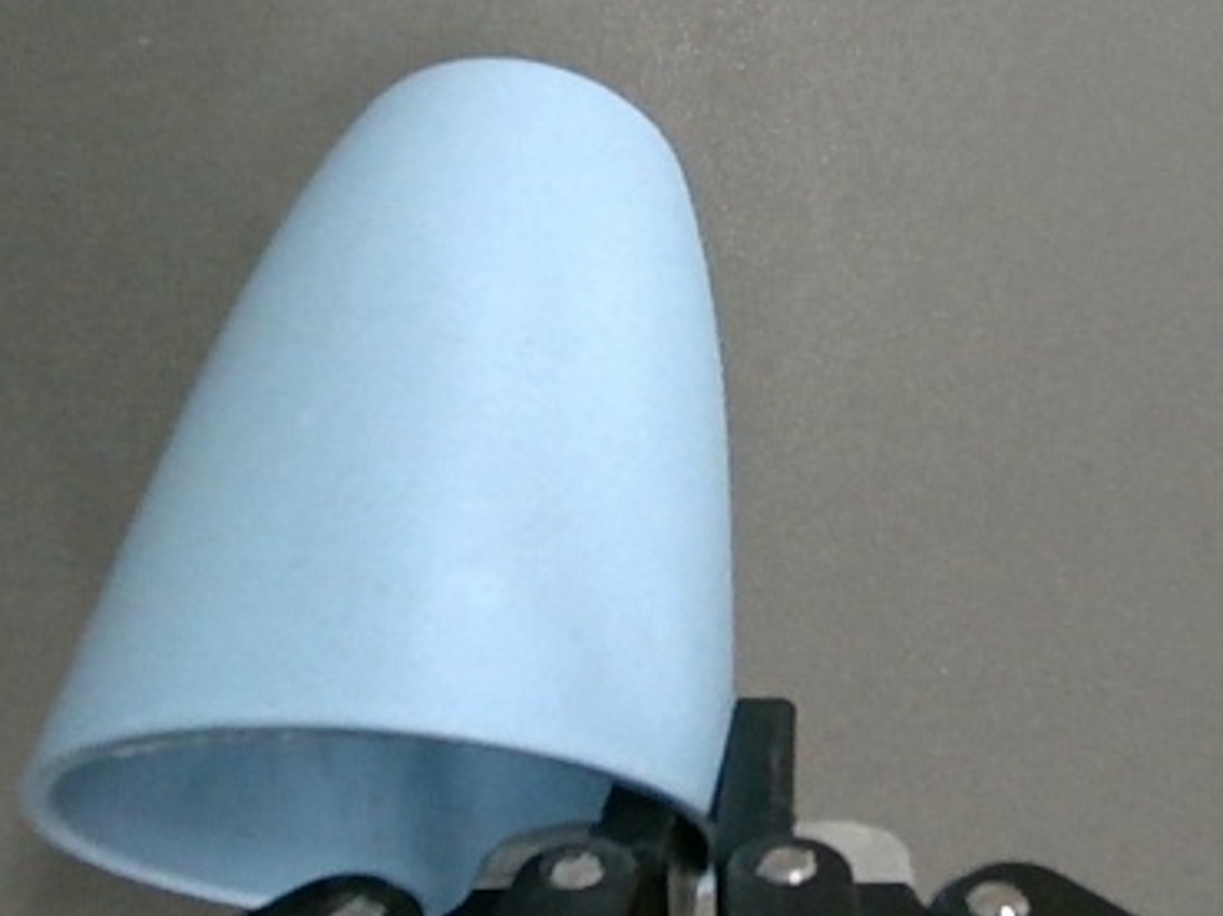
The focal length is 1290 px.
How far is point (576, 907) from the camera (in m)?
0.114
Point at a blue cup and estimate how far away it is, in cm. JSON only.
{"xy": [418, 596], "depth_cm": 12.6}
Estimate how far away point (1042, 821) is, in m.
0.234
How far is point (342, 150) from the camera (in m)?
0.180
